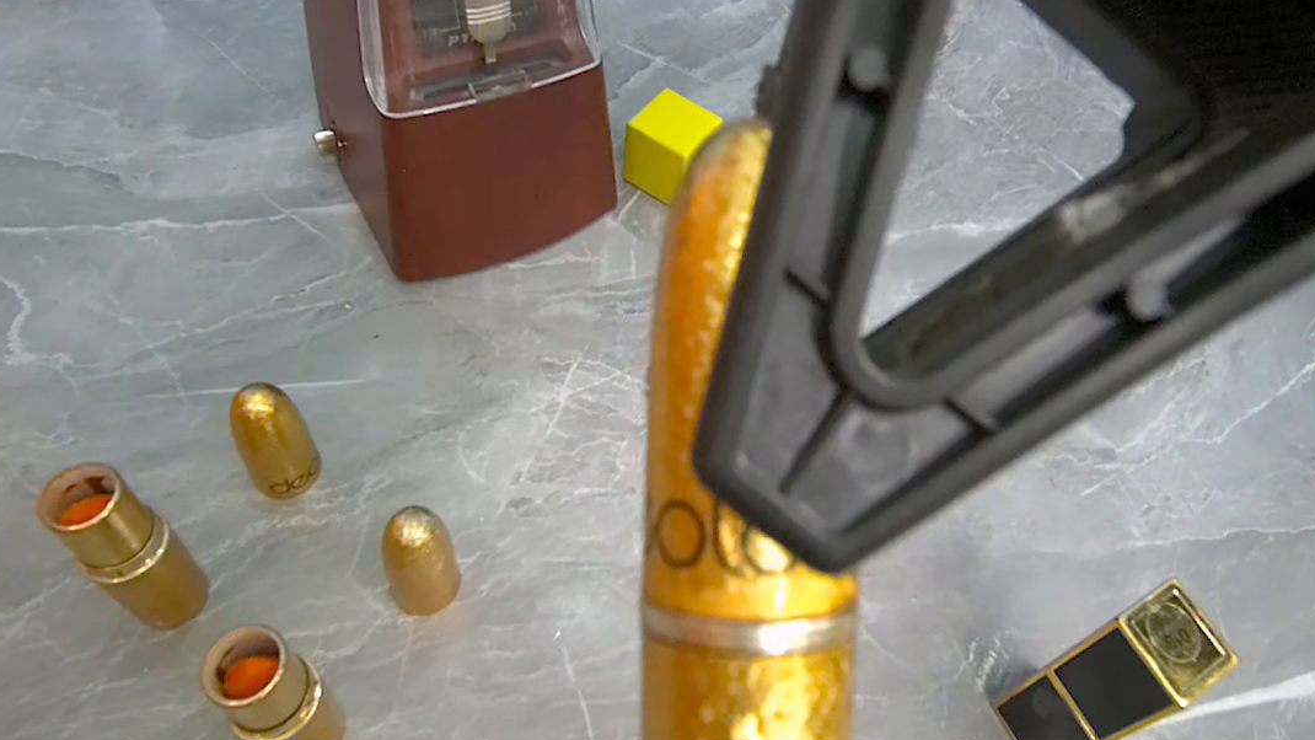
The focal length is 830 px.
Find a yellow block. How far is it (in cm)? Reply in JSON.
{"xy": [675, 123], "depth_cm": 33.9}
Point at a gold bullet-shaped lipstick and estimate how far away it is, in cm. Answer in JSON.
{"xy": [749, 625], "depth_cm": 6.8}
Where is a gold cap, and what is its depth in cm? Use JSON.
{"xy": [266, 419], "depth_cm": 23.2}
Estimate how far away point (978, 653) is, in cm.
26.9
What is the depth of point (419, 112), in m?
0.26
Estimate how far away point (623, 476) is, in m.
0.28
